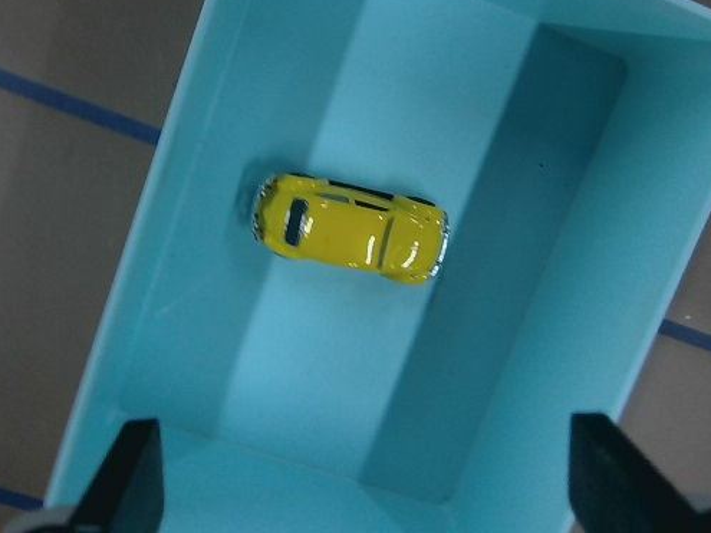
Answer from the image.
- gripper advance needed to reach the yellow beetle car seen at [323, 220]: 19.9 centimetres
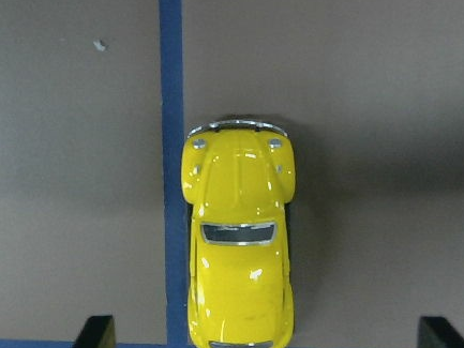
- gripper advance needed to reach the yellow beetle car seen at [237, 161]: 3.9 centimetres
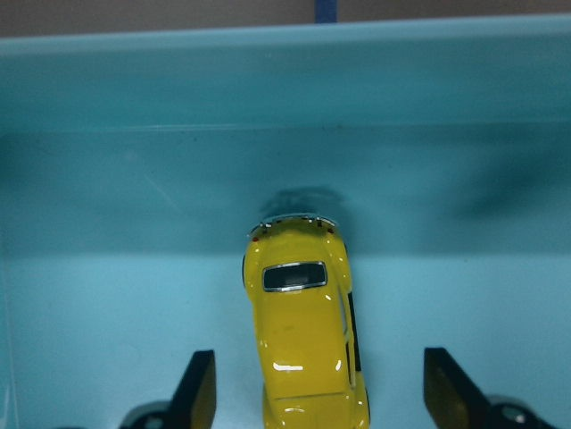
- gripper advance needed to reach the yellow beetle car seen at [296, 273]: 1.0 centimetres
